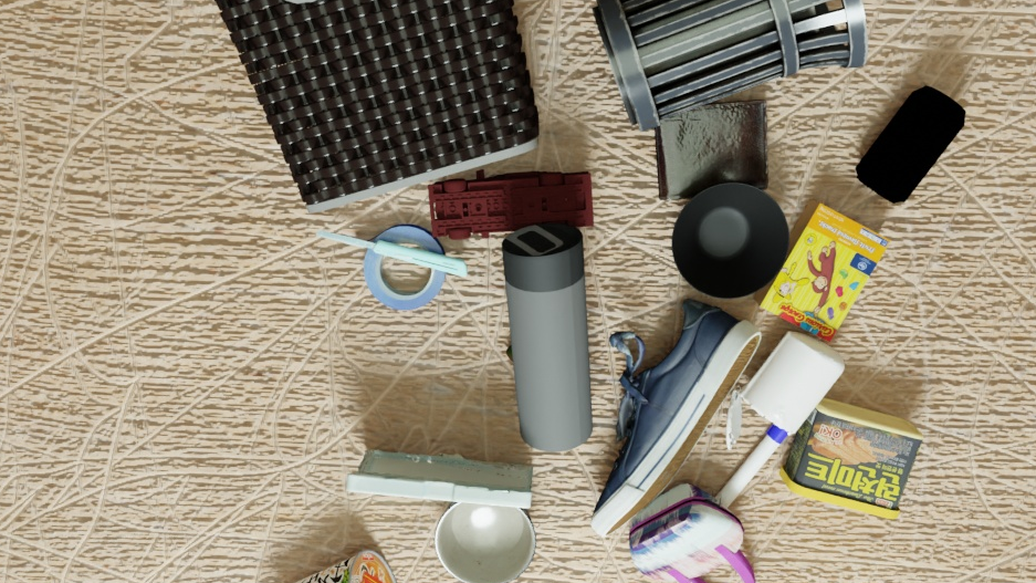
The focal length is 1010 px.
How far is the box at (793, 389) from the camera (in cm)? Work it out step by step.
Edges: (818, 339), (729, 447)
Physical size across the line of sight ≈ 15.5 cm
Size in pixels = √((818 − 729)² + (447 − 339)²) = 140 px
Depth = focal length × physical size ÷ size in pixels = 1010 × 15.5 ÷ 140 = 111.8 cm
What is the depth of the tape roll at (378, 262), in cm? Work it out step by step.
Edges: (405, 224), (405, 310)
Physical size across the line of sight ≈ 9.5 cm
Size in pixels = 310 − 224 = 86 px
Depth = focal length × physical size ÷ size in pixels = 1010 × 9.5 ÷ 86 = 111.6 cm
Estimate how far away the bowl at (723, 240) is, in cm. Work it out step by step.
Edges: (671, 240), (789, 240)
Physical size across the line of sight ≈ 12.7 cm
Size in pixels = 789 − 671 = 118 px
Depth = focal length × physical size ÷ size in pixels = 1010 × 12.7 ÷ 118 = 108.7 cm
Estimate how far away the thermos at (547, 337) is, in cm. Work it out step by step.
Edges: (541, 223), (555, 452)
Physical size across the line of sight ≈ 24.3 cm
Size in pixels = √((555 − 541)² + (452 − 223)²) = 229 px
Depth = focal length × physical size ÷ size in pixels = 1010 × 24.3 ÷ 229 = 107.2 cm
